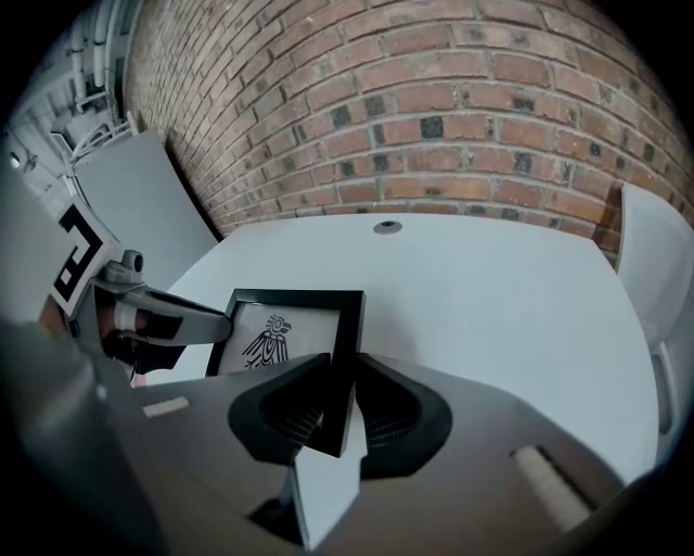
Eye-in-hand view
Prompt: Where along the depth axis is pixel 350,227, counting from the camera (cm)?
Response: roughly 36.4 centimetres

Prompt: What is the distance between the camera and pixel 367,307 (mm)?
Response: roughly 198 millimetres

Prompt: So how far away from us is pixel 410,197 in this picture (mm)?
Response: roughly 337 millimetres

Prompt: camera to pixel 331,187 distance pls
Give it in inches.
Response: roughly 16.0 inches

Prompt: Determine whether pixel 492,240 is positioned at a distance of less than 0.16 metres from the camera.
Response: no

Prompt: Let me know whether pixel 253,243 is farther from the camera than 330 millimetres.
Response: yes

